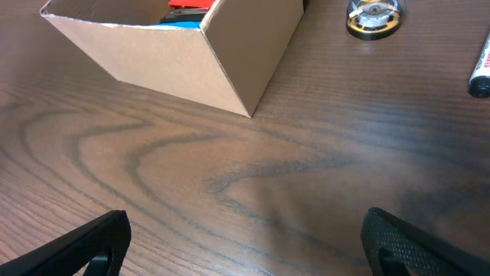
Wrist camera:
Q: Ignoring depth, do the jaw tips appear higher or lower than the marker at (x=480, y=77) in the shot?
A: In the shot, the jaw tips appear lower than the marker at (x=480, y=77).
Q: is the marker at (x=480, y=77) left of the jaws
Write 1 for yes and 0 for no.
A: 0
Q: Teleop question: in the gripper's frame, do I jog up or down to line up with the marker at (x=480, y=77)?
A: It's up in the gripper's frame.
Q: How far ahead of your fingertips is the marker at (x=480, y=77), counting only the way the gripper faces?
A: Looks like 9.6 cm.
